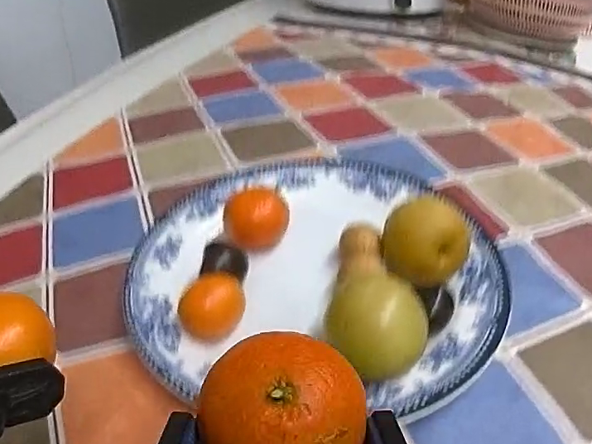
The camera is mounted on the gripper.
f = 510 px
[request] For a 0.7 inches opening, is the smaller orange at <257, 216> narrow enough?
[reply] No
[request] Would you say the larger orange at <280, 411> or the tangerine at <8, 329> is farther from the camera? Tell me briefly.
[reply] The farther one is the tangerine.
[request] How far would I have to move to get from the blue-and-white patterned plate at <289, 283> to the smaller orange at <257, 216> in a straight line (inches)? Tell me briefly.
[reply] roughly 1.7 inches
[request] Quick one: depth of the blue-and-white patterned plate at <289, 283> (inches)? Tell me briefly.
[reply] 11.5 inches from the camera.
